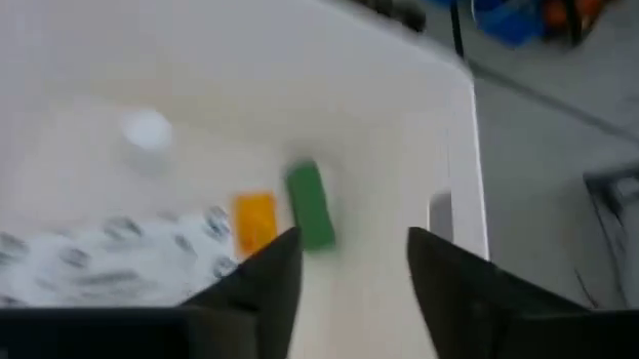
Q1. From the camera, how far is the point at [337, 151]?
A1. 0.375 m

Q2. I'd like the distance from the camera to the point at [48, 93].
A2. 0.304 m

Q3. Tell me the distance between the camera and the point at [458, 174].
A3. 0.245 m

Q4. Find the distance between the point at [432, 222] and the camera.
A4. 0.261 m

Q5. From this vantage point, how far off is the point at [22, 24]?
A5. 0.239 m

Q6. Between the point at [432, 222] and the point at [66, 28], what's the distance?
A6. 0.311 m

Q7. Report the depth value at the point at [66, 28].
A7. 0.242 m

